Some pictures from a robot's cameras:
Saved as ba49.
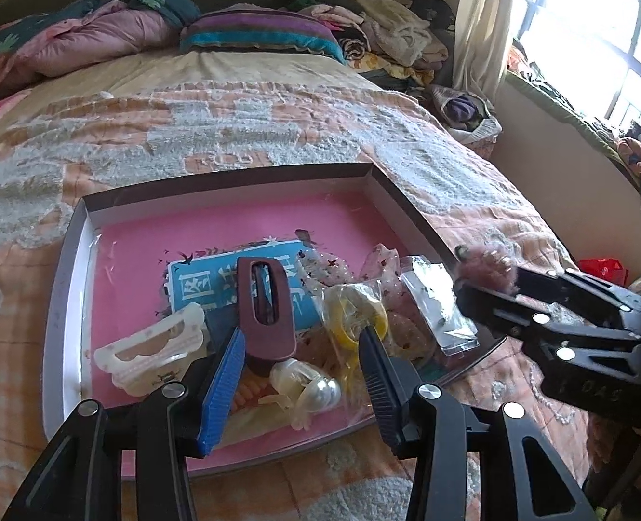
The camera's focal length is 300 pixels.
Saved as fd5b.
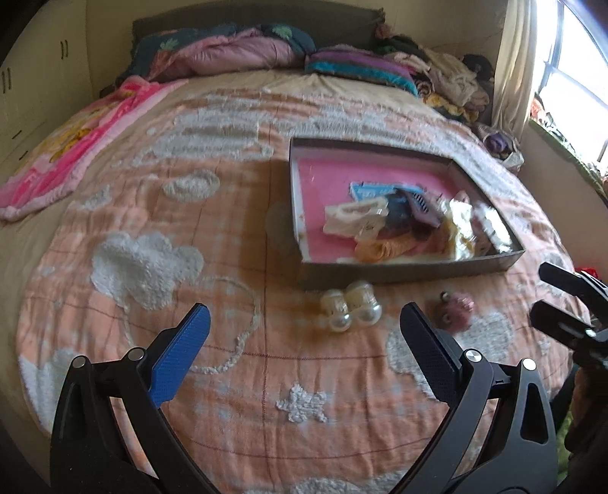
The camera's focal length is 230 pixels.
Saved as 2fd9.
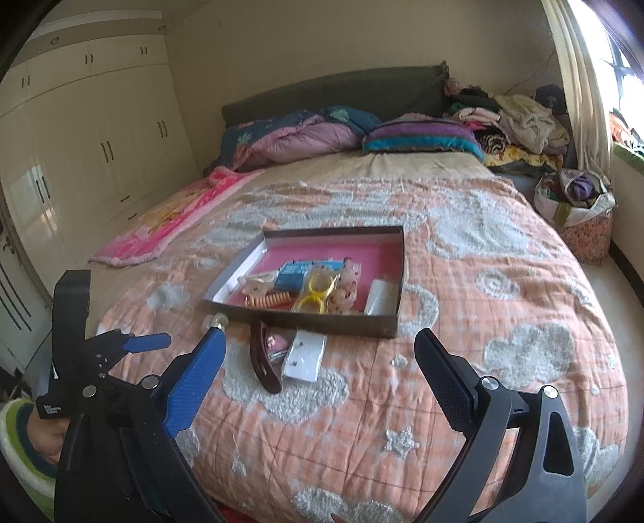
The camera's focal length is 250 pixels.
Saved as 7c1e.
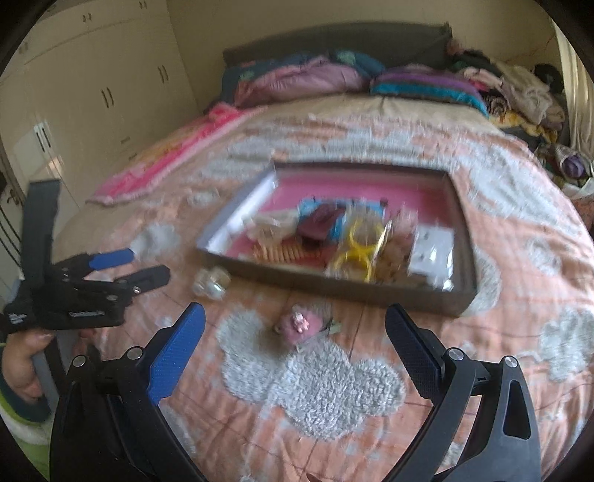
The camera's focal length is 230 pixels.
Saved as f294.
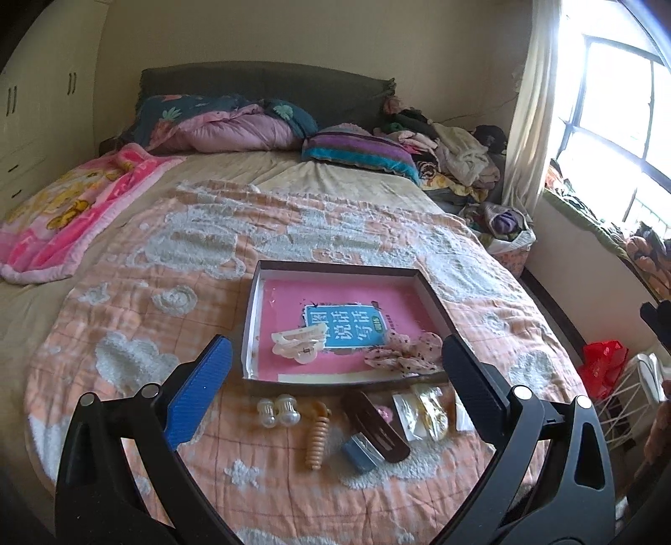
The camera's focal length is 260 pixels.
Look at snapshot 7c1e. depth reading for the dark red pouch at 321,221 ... 9 inches
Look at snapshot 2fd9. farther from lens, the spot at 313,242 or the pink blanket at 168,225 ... the pink blanket at 168,225
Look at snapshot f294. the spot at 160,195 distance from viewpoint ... 25 inches
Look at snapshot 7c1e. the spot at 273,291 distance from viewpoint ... 9 inches
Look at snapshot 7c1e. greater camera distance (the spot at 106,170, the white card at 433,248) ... the spot at 106,170
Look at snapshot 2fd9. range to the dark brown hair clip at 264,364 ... 11 inches
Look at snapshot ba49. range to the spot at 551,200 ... 49 inches
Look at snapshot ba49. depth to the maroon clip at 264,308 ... 7 inches
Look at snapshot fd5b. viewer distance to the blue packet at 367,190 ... 12 inches
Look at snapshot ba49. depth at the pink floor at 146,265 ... 8 inches
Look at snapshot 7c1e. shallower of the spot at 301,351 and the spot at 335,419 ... the spot at 335,419
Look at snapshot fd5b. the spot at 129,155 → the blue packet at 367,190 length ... 17 inches
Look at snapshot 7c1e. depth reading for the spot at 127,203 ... 22 inches
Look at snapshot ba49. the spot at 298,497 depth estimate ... 5 inches
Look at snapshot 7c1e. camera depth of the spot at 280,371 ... 7 inches
